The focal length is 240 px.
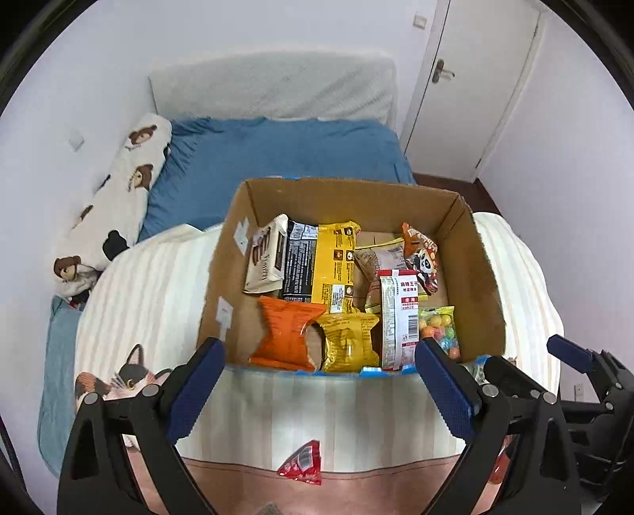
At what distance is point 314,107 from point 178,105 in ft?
2.87

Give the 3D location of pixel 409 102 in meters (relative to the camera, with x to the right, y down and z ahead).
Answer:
(0.566, -1.002, 1.144)

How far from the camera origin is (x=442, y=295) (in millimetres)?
324

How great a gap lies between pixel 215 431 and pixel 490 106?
2037 mm

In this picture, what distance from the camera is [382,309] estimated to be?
0.931 ft

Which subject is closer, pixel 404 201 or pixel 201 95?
pixel 404 201

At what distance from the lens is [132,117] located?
0.91 meters

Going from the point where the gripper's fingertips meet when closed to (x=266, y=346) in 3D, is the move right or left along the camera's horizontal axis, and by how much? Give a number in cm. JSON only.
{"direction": "left", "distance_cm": 6.1}

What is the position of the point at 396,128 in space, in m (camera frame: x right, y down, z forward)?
(0.516, -0.887, 1.310)

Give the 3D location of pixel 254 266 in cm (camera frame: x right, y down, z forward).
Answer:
(-8.6, -0.3, 33.8)

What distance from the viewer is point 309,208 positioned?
36.1cm

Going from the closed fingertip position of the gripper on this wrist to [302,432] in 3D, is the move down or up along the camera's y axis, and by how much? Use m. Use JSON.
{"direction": "down", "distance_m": 0.170}

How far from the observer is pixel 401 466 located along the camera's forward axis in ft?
0.74

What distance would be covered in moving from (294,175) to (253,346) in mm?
805

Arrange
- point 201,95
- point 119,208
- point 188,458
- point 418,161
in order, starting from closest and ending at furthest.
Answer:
point 188,458, point 119,208, point 201,95, point 418,161

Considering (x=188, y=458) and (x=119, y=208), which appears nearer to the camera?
(x=188, y=458)

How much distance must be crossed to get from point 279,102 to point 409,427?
1.50 m

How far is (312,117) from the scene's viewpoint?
121.1cm

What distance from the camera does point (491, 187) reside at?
1.48 meters

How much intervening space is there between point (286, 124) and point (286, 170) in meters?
0.41

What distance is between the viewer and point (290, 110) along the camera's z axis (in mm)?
1185

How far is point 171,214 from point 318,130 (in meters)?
0.82

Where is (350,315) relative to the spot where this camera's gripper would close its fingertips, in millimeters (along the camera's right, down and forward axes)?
(42, 23, 164)

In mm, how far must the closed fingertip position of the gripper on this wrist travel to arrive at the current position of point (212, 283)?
171

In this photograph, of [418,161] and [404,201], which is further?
[418,161]

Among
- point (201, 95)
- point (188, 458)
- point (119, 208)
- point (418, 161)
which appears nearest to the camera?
point (188, 458)

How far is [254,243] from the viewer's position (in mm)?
363
